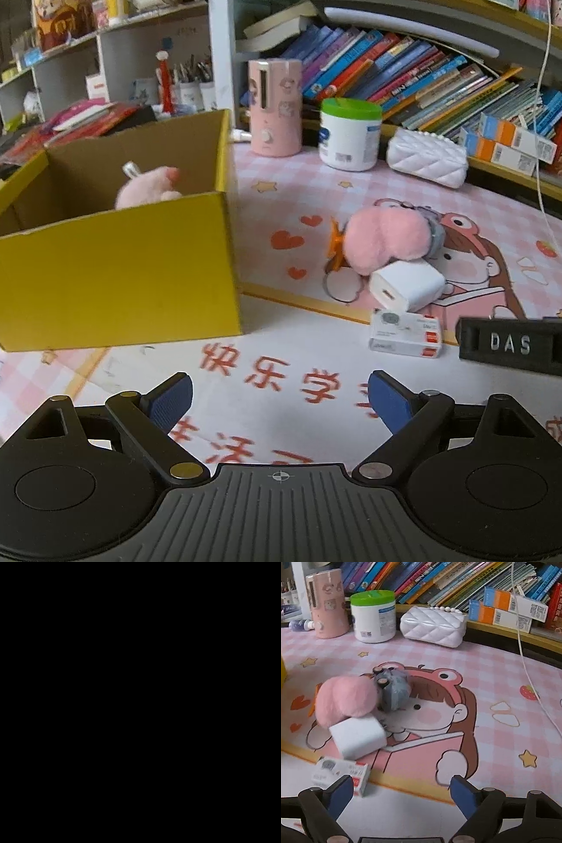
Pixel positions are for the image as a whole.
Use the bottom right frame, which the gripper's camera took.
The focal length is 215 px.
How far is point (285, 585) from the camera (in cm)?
64.0
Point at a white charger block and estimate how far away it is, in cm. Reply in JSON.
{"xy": [359, 739], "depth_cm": 21.3}
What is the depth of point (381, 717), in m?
0.269
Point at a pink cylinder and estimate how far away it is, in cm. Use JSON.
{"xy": [328, 606], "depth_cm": 39.5}
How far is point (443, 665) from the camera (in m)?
0.350
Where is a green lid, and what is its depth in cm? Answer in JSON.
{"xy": [372, 598], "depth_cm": 34.6}
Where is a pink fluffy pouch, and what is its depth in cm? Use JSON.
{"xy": [346, 699], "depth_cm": 21.9}
